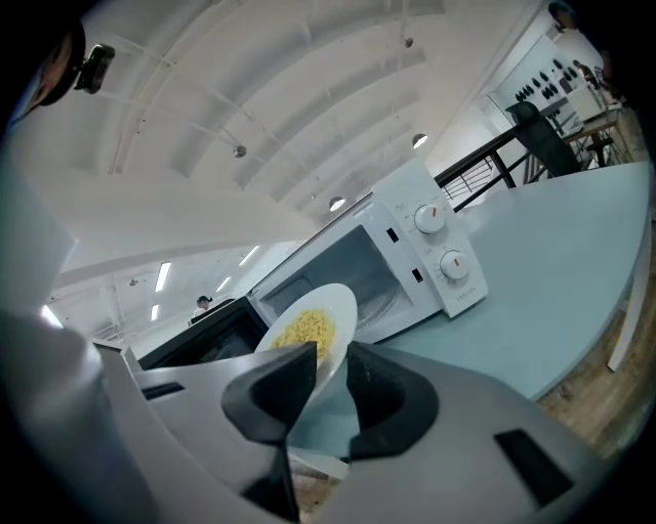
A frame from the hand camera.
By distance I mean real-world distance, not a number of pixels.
How far is it from the spot at pixel <274, 163> over to the spot at pixel <473, 290>?
4.19 meters
Does the spot at pixel <259, 153> fall at a range of less than 2 meters from the camera?
No
what is distance of the spot at pixel <274, 130> to the camera
2.44 meters
Need depth of the spot at pixel <367, 273> from the camera.
0.54 meters
Can you measure the spot at pixel <367, 273> to the spot at pixel <349, 146>?
4.82 meters
what depth is the spot at pixel <349, 146> at
3.88 meters
depth of the spot at pixel <473, 290>
0.19 meters
